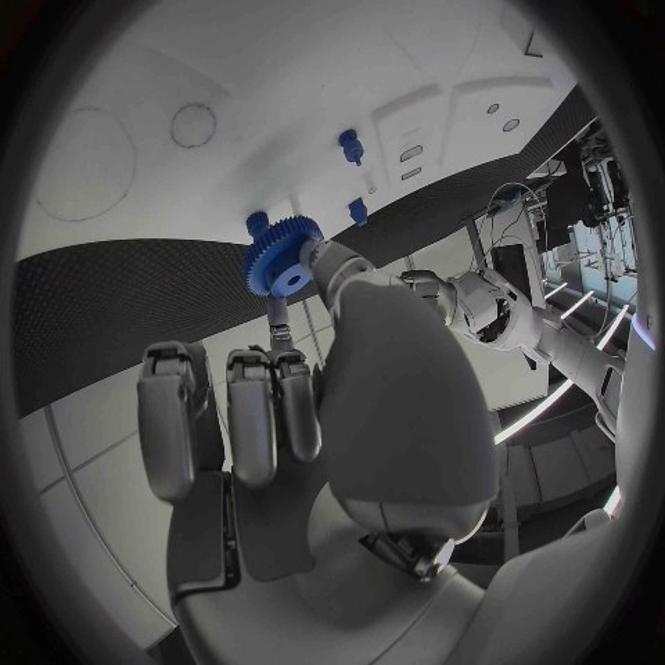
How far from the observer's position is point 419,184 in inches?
8.50

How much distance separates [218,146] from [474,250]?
3.317 ft

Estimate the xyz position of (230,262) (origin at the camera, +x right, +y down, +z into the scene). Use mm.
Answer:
(-135, -78, 237)

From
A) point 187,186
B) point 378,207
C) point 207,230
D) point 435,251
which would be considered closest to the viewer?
point 187,186

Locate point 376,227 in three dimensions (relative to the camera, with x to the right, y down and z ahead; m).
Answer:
(0.109, -0.183, 0.380)

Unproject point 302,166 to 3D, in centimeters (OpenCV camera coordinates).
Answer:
(-1.9, -10.6, 12.8)

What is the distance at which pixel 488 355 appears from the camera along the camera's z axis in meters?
1.13

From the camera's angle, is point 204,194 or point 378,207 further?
point 378,207

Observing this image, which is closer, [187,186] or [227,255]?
[187,186]

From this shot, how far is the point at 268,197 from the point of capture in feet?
0.48

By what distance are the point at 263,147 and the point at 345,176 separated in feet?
0.31

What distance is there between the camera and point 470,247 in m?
1.08

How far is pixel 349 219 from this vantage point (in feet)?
0.88

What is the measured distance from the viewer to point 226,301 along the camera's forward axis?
0.40m

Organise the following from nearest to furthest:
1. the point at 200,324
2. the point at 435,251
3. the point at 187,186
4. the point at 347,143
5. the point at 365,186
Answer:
the point at 187,186 → the point at 347,143 → the point at 365,186 → the point at 200,324 → the point at 435,251

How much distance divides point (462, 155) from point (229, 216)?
0.876 feet

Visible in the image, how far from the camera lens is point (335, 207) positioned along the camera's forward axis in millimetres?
215

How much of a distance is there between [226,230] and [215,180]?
6.3 centimetres

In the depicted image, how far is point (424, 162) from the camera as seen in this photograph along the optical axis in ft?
0.53

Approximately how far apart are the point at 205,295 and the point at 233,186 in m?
0.24

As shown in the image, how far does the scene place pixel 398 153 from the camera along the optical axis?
5.46 inches

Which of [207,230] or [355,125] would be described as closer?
[355,125]

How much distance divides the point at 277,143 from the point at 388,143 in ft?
0.31
